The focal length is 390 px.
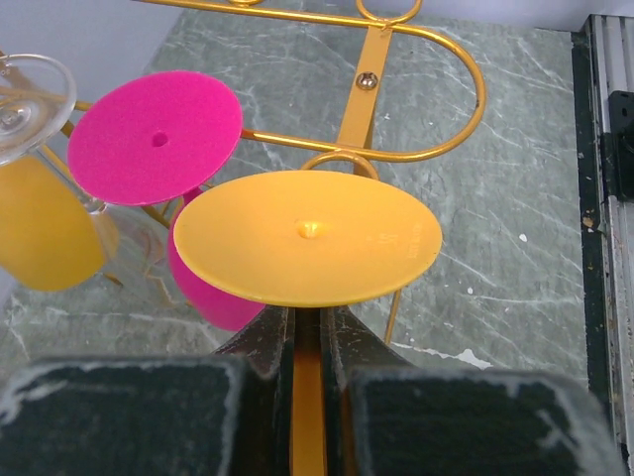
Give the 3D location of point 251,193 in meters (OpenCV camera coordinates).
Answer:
(-0.022, -0.016, 0.130)

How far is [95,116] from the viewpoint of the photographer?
0.556ft

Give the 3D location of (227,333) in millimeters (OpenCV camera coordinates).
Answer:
(-105, 111, 462)

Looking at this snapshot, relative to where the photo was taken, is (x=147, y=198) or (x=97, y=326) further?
(x=97, y=326)

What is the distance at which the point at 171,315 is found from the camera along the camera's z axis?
475 mm

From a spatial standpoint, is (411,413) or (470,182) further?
(470,182)

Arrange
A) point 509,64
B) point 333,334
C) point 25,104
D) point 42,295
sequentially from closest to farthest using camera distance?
point 333,334 < point 25,104 < point 42,295 < point 509,64

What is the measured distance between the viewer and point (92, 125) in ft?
0.549

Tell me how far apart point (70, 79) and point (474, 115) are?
0.609 feet

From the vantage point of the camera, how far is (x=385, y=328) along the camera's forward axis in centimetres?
45.7

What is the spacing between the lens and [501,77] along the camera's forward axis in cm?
62.5

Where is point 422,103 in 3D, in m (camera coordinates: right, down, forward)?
(0.167, -0.215, 0.608)

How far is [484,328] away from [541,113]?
0.360 meters

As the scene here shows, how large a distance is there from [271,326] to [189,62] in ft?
2.279

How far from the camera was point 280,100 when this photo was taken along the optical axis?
0.623 meters

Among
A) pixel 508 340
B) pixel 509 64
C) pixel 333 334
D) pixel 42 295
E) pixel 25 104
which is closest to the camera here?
pixel 333 334

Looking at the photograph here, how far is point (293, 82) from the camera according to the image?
0.640 meters

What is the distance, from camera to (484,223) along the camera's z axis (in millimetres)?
511

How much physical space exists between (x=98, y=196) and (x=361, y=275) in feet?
0.365

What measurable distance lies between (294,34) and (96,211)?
0.577m

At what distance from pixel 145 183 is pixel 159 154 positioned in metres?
0.016

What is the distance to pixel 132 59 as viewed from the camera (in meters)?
0.636
